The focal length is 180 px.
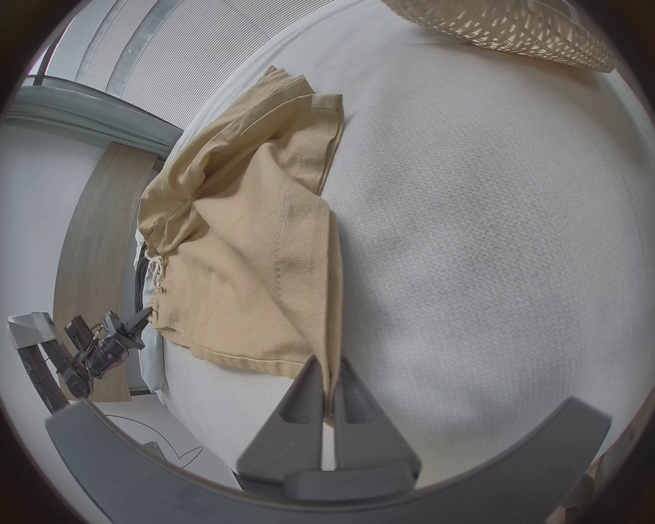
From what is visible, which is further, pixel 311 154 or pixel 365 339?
pixel 311 154

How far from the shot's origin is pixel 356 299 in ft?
0.28

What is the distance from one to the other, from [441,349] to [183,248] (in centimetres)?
28.2

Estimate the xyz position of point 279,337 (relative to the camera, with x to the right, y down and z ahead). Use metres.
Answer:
(-0.028, 0.045, 0.099)

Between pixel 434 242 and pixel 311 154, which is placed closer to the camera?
pixel 434 242

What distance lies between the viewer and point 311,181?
106 mm

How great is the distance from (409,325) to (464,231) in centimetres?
4.7

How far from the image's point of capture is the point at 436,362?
0.06 metres

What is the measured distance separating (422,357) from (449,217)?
61mm

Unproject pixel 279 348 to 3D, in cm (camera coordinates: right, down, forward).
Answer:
(-2.8, 5.2, 9.9)

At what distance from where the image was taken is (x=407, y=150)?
0.08 metres

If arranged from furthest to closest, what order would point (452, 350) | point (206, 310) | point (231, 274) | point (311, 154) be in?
point (206, 310) → point (231, 274) → point (311, 154) → point (452, 350)

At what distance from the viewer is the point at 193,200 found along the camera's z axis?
6.30 inches

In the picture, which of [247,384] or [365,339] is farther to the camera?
[247,384]

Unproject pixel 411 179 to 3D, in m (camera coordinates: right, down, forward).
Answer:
(0.041, -0.040, 0.076)

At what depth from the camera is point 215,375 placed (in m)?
0.15

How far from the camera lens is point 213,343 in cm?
12.8

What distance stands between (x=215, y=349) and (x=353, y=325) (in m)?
0.12

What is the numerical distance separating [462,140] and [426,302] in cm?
8.0

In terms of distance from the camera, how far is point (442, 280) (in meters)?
0.07

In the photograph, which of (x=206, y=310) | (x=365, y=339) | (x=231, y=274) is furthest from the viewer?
(x=206, y=310)

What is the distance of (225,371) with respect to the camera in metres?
0.14

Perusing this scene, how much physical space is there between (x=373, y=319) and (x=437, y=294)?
1.21 inches
